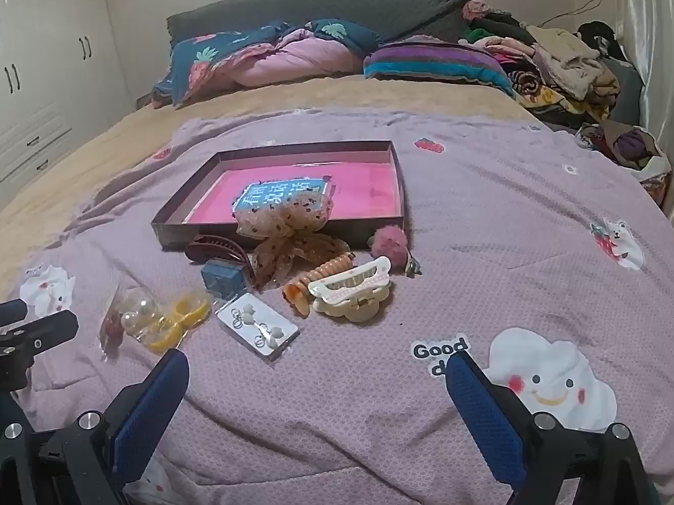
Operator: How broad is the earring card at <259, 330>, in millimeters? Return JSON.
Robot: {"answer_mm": 41}
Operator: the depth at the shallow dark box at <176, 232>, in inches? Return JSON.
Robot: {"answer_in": 14.4}
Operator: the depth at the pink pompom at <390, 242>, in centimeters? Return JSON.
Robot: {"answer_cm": 30.4}
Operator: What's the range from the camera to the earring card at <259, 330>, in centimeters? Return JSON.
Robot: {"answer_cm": 27.3}
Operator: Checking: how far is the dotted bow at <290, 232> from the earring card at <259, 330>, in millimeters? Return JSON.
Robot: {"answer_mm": 99}
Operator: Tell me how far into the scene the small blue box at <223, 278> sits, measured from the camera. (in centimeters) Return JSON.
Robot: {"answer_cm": 29.9}
